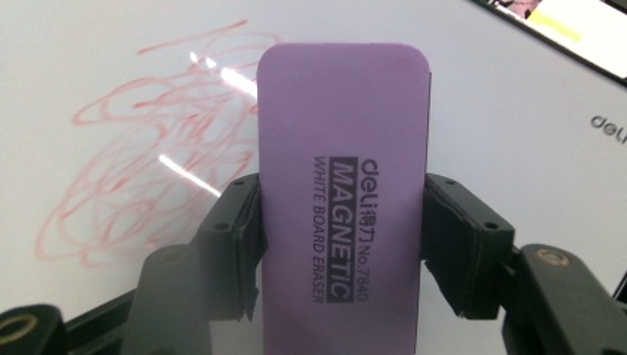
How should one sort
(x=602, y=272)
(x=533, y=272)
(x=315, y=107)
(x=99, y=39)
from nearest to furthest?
1. (x=533, y=272)
2. (x=315, y=107)
3. (x=602, y=272)
4. (x=99, y=39)

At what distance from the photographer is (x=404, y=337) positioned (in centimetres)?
9.2

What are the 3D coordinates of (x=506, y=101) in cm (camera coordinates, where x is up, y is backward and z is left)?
(3.5, -14.4, -8.8)

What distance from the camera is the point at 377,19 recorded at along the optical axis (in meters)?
0.150

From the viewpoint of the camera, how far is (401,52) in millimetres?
84

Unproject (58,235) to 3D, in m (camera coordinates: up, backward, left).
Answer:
(-0.026, -0.144, 0.115)

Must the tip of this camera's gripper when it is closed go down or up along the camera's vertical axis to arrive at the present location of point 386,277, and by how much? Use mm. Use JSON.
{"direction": "down", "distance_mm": 20}

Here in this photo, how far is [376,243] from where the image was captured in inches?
3.57

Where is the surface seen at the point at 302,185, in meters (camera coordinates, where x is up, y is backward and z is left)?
(-0.002, -0.089, 0.003)

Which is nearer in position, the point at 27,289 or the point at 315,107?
the point at 315,107

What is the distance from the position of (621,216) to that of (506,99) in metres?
0.069

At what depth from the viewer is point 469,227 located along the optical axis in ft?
0.239

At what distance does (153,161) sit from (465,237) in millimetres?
132

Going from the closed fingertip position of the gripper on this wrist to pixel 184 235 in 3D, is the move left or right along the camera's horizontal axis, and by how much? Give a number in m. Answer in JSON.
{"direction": "left", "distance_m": 0.066}

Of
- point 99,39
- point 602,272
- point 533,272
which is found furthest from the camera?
point 99,39

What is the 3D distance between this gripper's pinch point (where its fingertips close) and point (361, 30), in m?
0.088

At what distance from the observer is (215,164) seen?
0.146 m

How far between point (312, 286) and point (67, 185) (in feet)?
0.423

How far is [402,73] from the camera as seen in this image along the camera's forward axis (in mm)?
85

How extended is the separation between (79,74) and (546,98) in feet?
0.716

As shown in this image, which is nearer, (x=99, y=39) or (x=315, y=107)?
(x=315, y=107)

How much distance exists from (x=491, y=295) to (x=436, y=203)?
25mm

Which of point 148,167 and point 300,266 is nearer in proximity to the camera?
point 300,266

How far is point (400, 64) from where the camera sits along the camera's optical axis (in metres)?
0.085

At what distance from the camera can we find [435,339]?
0.134 m

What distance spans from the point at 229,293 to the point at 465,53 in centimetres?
14.3

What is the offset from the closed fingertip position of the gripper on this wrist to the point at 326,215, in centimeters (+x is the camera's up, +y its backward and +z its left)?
(-0.2, 2.2, 0.5)
